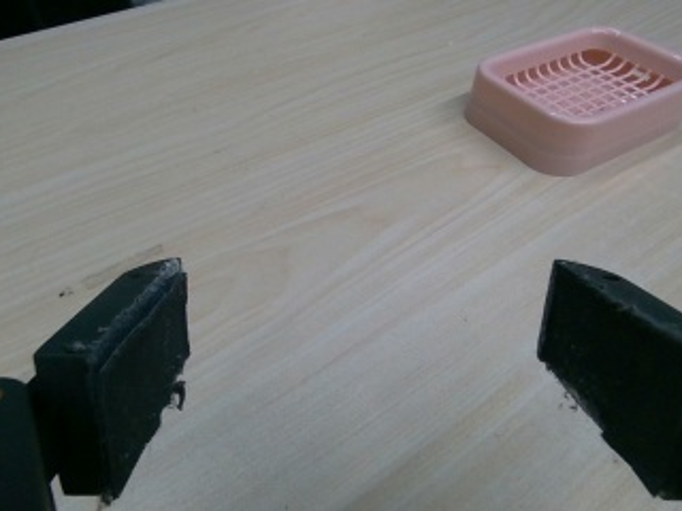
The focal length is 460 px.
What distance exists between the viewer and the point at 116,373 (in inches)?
2.56

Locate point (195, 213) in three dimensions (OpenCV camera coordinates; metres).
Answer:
(-0.077, -0.022, 0.242)

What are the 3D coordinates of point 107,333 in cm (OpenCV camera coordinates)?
(-3.4, 1.1, 6.5)

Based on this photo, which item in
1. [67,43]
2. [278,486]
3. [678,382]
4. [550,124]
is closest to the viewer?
[678,382]

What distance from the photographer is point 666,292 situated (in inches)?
8.43

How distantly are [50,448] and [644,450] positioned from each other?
3.52 inches

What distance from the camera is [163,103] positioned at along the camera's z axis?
1.020 feet

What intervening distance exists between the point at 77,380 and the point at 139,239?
184 millimetres

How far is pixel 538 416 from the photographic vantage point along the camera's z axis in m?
0.175

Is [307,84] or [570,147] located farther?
[307,84]

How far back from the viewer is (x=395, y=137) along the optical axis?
0.289m

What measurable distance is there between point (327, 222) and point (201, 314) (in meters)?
0.079

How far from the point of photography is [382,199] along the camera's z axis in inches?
9.92

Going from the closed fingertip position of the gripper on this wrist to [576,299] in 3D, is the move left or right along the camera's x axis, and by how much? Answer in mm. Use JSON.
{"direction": "right", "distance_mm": 38}

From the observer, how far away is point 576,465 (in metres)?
0.164

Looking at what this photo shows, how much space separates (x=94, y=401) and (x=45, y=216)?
0.724 feet

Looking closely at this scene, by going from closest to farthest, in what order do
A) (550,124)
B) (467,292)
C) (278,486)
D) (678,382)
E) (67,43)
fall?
1. (678,382)
2. (278,486)
3. (467,292)
4. (550,124)
5. (67,43)

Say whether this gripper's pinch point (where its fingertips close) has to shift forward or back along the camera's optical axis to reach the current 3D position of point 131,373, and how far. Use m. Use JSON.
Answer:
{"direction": "back", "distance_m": 0.044}

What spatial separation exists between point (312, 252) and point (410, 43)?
0.232m

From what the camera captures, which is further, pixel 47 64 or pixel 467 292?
pixel 47 64

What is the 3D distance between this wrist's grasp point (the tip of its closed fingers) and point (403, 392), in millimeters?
83

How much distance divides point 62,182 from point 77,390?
9.43 inches

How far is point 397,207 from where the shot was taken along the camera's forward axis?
0.811ft

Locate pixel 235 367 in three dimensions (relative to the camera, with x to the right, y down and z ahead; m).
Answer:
(-0.043, 0.045, 0.186)

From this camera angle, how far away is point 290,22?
0.394 metres

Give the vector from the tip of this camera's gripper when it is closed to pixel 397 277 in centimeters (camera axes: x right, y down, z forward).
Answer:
(2.1, 0.3, 10.3)

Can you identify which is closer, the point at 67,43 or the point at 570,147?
the point at 570,147
